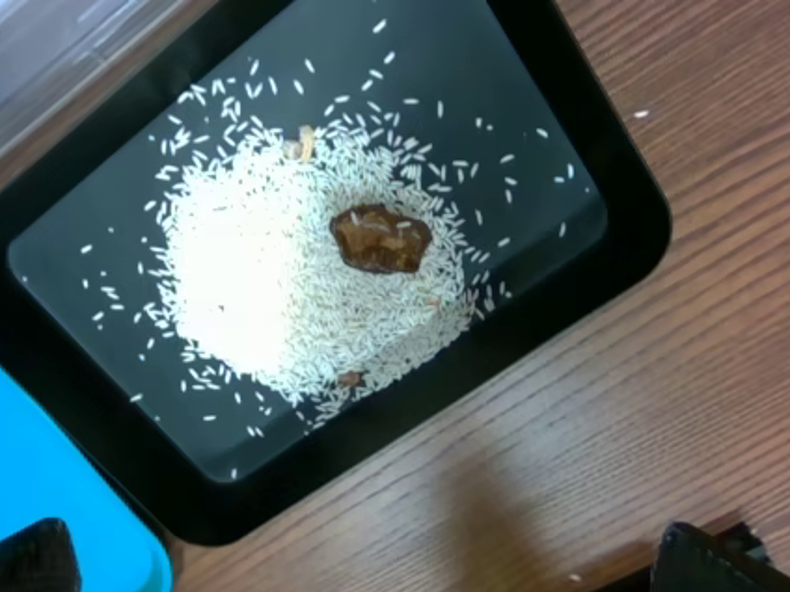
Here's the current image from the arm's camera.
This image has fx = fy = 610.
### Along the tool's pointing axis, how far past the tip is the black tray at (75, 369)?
Along the gripper's pointing direction, the black tray at (75, 369) lies ahead of the fingertips by 19.4 centimeters.

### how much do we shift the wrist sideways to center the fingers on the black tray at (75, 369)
Lining my fingers up with the black tray at (75, 369) takes a sideways move of 14.5 centimeters to the left.

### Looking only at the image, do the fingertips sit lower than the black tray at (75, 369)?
Yes.

